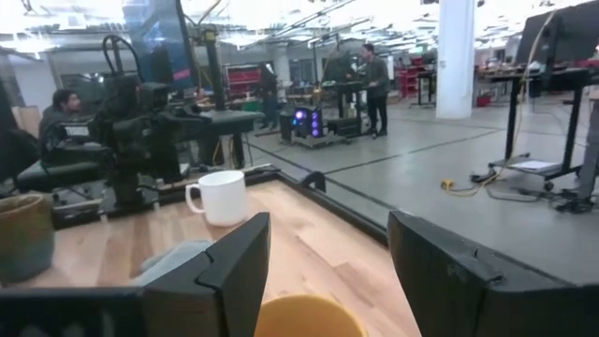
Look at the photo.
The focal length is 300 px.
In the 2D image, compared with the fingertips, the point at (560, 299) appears lower.
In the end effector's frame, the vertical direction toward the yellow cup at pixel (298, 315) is down.
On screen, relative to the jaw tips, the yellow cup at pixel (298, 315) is lower.
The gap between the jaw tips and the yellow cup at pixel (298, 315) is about 5.4in.
